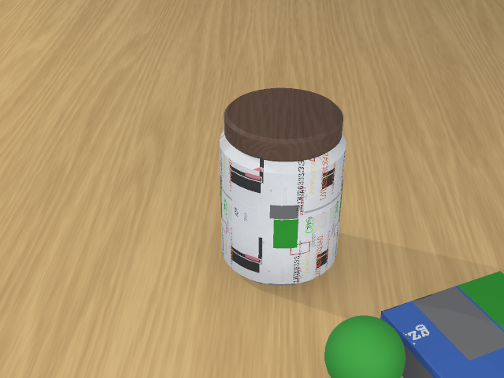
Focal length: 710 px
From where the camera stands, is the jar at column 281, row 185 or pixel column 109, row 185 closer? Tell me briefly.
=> It looks like the jar at column 281, row 185 is nearer.
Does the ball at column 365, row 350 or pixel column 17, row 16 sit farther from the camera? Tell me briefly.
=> That's pixel column 17, row 16.
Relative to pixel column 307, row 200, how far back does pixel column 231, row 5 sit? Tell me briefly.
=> 50.6 cm farther.
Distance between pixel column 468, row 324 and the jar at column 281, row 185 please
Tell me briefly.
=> I get 12.9 cm.
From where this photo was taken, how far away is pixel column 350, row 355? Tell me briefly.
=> The depth is 36.1 cm.
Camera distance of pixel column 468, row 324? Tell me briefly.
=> Roughly 39.0 cm.
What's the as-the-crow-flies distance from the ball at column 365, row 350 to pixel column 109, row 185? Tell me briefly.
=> Around 27.5 cm, point to point.
